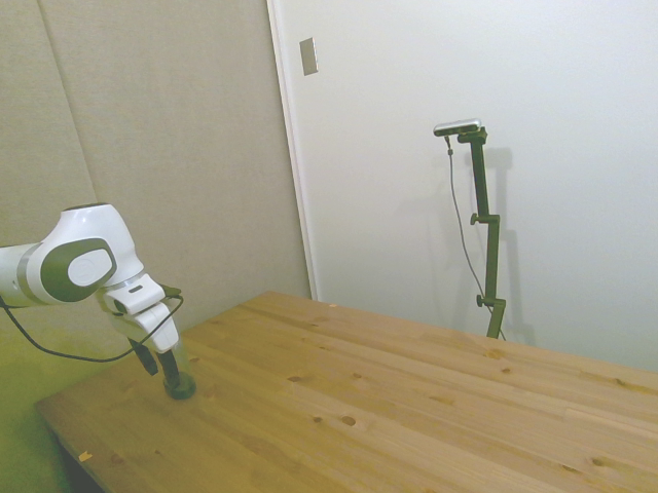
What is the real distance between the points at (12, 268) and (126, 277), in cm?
14.9
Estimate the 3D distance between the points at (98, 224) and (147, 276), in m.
0.12
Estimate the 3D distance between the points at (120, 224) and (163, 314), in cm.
16.5
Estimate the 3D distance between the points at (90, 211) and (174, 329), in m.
0.23
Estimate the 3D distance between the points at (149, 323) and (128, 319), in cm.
9.7
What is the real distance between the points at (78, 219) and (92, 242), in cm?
4.8
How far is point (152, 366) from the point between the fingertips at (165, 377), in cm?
4.3
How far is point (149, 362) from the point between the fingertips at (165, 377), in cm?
4.8
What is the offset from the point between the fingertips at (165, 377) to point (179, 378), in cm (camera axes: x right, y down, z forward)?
3.8, -0.8, -3.0
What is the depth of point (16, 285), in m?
0.56
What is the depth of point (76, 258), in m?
0.57
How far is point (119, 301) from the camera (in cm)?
63.9
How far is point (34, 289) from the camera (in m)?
0.56
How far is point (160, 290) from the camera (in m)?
0.67
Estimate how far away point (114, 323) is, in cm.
76.6
